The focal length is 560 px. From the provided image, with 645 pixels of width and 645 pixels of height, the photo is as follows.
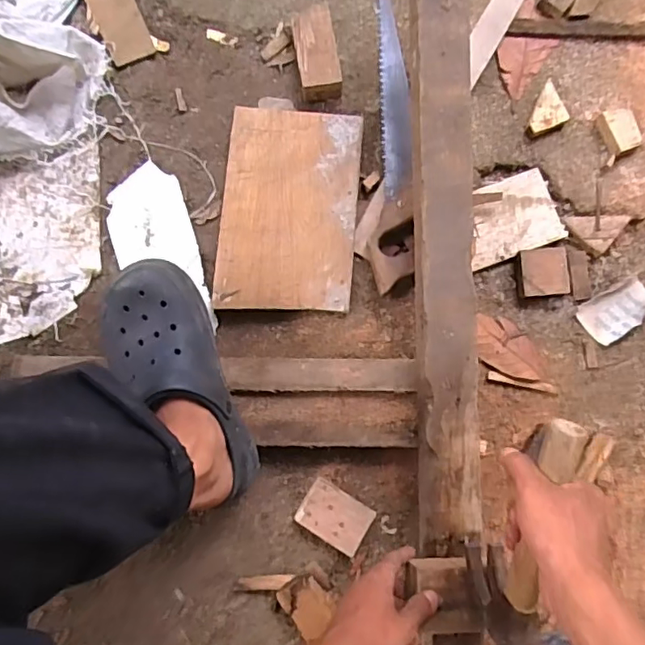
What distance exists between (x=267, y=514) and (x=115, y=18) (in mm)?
679

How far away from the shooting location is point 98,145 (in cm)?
73.2

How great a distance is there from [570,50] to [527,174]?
19.5 centimetres

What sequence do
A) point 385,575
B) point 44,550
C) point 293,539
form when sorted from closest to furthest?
point 44,550 → point 385,575 → point 293,539

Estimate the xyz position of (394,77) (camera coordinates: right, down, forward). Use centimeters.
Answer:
(9.8, -33.2, 75.7)

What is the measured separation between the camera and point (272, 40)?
2.521 feet

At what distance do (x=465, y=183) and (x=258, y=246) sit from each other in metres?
0.26

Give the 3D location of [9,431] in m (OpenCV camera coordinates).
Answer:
(-0.191, 0.066, 0.341)

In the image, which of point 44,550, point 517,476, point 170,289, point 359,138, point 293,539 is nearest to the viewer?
point 44,550

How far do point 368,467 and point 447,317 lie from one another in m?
0.21

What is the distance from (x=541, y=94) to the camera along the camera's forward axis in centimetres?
75.4

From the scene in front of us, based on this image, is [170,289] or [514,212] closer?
[170,289]

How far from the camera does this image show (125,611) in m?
0.64

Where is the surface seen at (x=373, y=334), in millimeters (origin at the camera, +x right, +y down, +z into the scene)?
(64, 15, 703)

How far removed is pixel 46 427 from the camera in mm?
371

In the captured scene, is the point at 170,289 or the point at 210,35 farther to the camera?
the point at 210,35

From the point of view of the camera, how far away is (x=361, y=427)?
644 mm

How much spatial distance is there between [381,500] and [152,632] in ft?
0.98

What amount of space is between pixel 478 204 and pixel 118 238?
1.532 feet

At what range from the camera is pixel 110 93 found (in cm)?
74.2

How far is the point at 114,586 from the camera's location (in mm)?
650

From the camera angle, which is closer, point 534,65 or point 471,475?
point 471,475

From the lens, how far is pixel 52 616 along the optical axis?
0.64m
